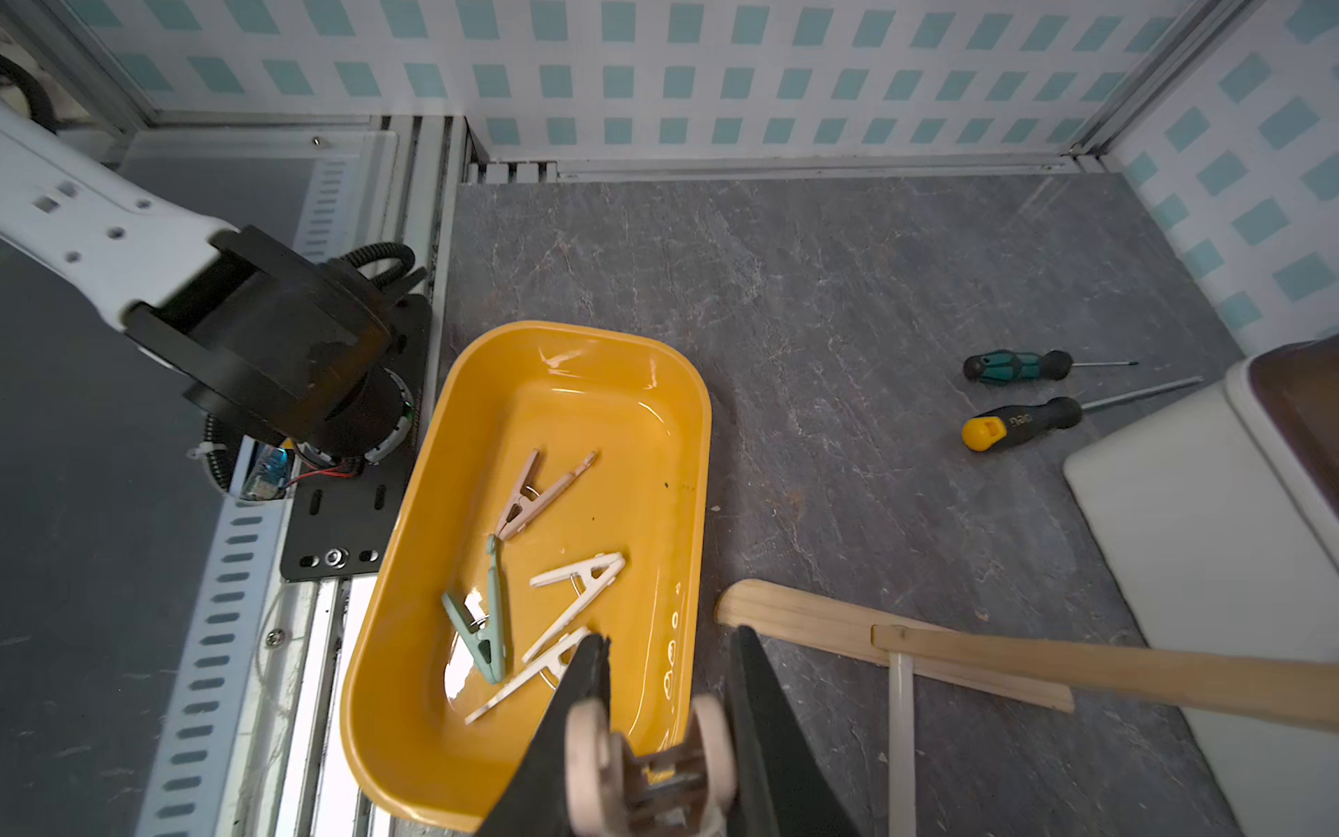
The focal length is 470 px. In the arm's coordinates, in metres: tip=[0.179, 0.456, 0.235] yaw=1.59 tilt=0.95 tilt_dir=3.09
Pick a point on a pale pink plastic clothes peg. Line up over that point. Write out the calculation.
Pale pink plastic clothes peg: pixel (638, 761)
Spot straight below the gripper: (625, 670)
Error right in the image ≈ -0.005 m, after correcting for the viewing angle (in raw pixels, the point is right of the landing spot)
Error up in the image ≈ -0.012 m
Image right, in the arm's axes = (cos(yaw), sin(yaw)) = (cos(1.59), sin(1.59)) = (-0.019, 1.000)
Image up, in the arm's axes = (-sin(yaw), cos(yaw)) = (-1.000, -0.019)
Move = error right × image right + error up × image up = -0.005 × (-0.019, 1.000) + (-0.012) × (-1.000, -0.019) = (0.012, -0.005) m
New position = tip + move = (0.179, 0.456) + (0.012, -0.005) = (0.191, 0.451) m
Distance to move = √(0.012² + (-0.005)²) = 0.013 m
Lined up already (within 0.02 m)? 0.013 < 0.02, so yes
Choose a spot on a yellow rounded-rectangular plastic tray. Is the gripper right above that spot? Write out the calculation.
Yellow rounded-rectangular plastic tray: pixel (698, 448)
Spot straight below the gripper: (625, 670)
Error right in the image ≈ 0.037 m
Error up in the image ≈ 0.112 m
Image right, in the arm's axes = (cos(yaw), sin(yaw)) = (cos(1.59), sin(1.59)) = (-0.019, 1.000)
Image up, in the arm's axes = (-sin(yaw), cos(yaw)) = (-1.000, -0.019)
Move = error right × image right + error up × image up = 0.037 × (-0.019, 1.000) + 0.112 × (-1.000, -0.019) = (-0.113, 0.035) m
New position = tip + move = (0.179, 0.456) + (-0.113, 0.035) = (0.066, 0.491) m
Distance to move = √((-0.113)² + 0.035²) = 0.118 m
Lined up (within 0.02 m)? 0.118 ≥ 0.02, so no
